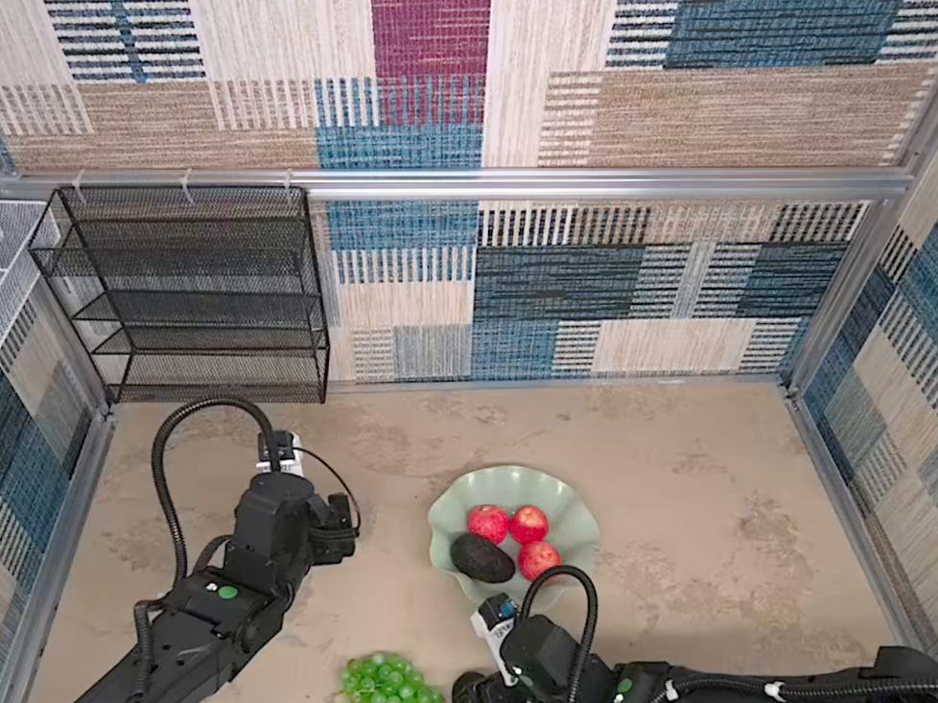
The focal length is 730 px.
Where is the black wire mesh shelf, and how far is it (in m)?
(174, 294), 1.121 m
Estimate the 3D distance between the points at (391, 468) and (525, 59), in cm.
58.0
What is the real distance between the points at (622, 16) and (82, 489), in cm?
100.4
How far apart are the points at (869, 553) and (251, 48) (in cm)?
108.0
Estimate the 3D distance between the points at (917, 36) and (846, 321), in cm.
40.7
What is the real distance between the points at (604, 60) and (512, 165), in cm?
16.6
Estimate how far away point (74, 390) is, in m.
1.207
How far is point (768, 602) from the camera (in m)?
0.976
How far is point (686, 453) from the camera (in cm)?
114.2
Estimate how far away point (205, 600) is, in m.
0.591
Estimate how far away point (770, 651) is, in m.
0.932
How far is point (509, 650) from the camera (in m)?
0.691
